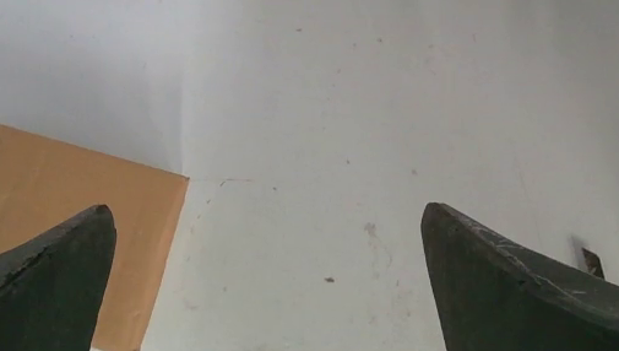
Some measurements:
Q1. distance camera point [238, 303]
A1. approximately 43.6 cm

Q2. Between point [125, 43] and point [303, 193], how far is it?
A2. approximately 20.9 cm

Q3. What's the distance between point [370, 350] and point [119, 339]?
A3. approximately 21.9 cm

